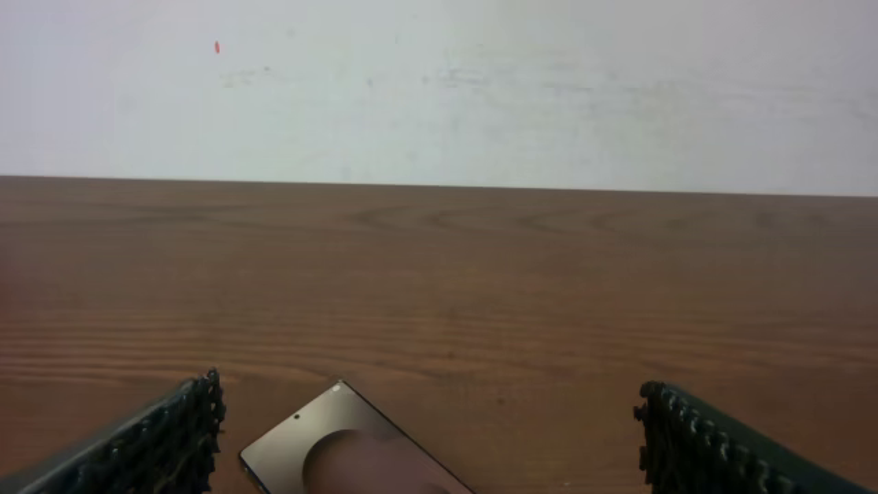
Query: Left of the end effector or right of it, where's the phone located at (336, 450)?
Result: left
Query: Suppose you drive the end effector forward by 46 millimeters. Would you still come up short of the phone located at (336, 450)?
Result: yes
